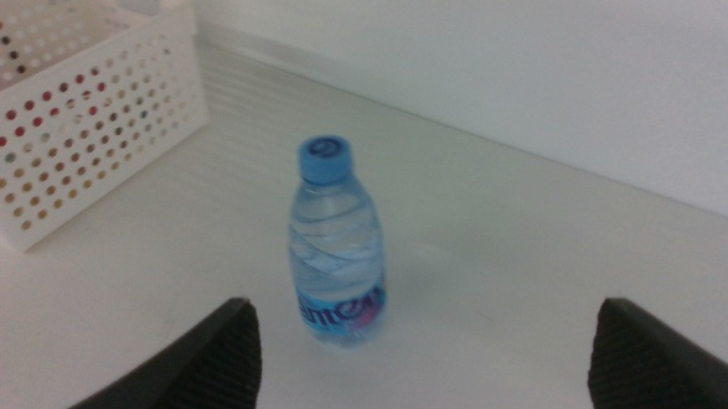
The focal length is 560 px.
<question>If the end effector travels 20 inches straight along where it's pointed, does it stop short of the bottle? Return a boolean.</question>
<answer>false</answer>
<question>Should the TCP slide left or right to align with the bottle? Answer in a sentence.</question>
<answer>Measured against the claw, the bottle lies left.</answer>
